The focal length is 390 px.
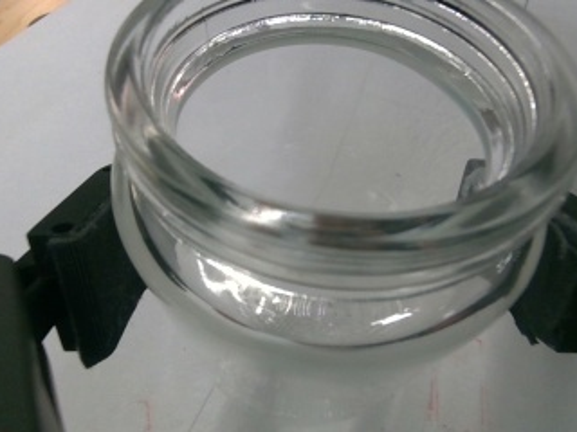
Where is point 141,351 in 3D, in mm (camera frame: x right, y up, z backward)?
(-71, -66, -188)

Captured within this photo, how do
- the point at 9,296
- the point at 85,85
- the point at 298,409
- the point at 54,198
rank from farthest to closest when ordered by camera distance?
the point at 85,85 → the point at 54,198 → the point at 298,409 → the point at 9,296

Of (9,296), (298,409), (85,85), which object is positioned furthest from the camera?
(85,85)

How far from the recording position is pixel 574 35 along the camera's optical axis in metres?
0.346

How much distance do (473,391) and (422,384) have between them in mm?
23

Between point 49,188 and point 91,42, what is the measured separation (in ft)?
0.500

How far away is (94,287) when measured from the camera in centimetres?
7.4

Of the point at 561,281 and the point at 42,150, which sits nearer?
the point at 561,281

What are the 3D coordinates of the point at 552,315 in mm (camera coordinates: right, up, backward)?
(52, -20, -77)

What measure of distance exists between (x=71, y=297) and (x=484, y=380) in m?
0.183

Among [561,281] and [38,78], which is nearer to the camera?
[561,281]

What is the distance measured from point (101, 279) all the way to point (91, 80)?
0.904 feet

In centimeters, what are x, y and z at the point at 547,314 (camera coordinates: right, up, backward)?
(5.2, -2.0, -7.8)

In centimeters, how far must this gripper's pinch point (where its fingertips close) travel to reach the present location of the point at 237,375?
11.3

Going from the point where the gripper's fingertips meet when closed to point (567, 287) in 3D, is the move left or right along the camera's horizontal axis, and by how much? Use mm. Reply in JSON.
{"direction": "right", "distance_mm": 48}

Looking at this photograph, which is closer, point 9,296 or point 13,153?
point 9,296

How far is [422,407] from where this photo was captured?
0.176 meters

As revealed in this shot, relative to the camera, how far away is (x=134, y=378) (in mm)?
181

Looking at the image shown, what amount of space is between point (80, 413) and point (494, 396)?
18.8cm

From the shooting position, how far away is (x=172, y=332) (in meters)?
0.194

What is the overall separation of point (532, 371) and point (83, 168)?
0.912ft

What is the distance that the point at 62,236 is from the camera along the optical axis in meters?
0.071

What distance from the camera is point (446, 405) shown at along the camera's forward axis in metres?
0.176

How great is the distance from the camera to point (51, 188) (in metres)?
0.242

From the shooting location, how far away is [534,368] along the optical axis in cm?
18.6

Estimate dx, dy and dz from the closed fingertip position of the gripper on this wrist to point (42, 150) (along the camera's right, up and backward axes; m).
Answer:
(-0.168, 0.039, -0.151)

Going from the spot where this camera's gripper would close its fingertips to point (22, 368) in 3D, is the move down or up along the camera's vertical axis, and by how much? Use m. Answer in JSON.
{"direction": "down", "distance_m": 0.025}
